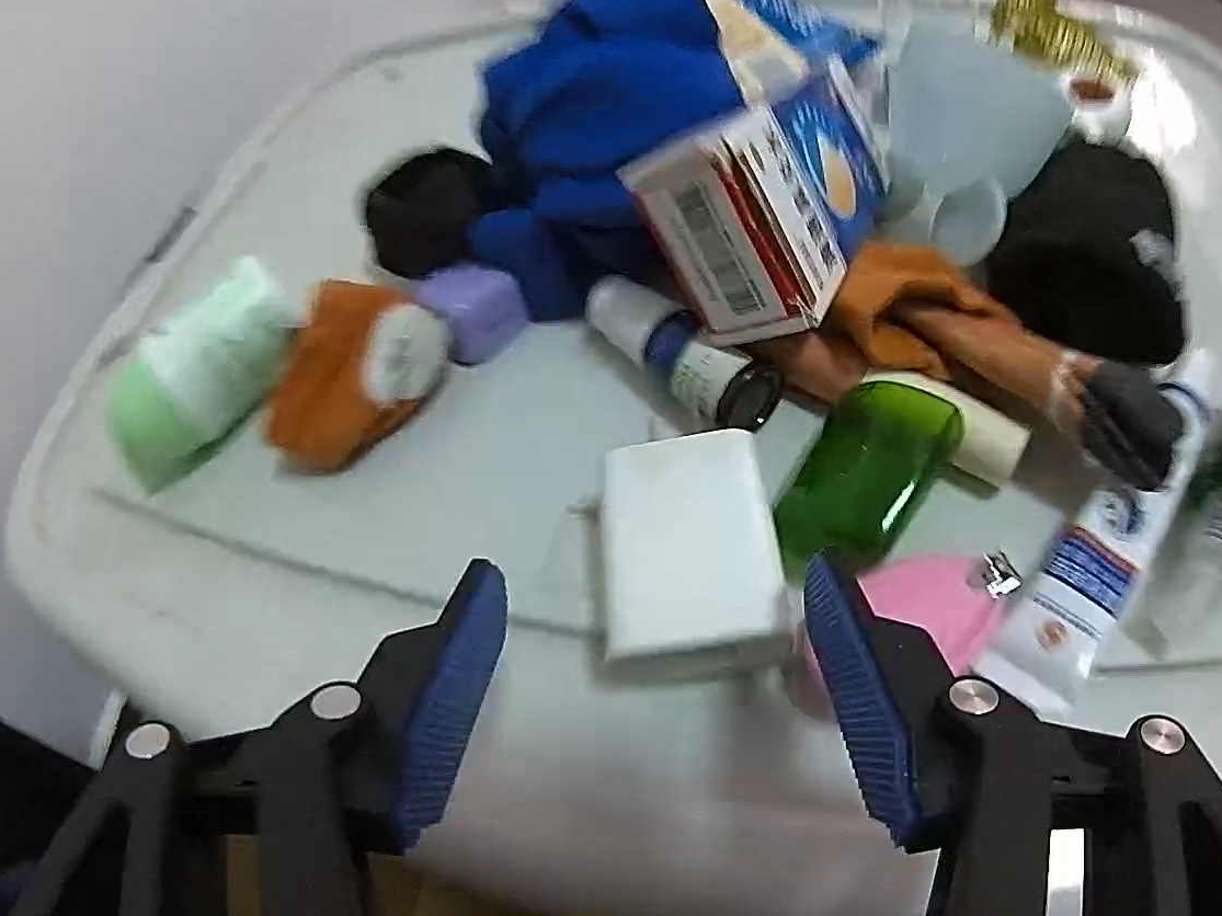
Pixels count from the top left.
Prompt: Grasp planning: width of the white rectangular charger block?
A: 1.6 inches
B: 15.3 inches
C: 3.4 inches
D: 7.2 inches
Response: A: 1.6 inches

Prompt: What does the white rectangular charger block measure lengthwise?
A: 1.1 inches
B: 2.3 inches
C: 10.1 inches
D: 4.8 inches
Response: B: 2.3 inches

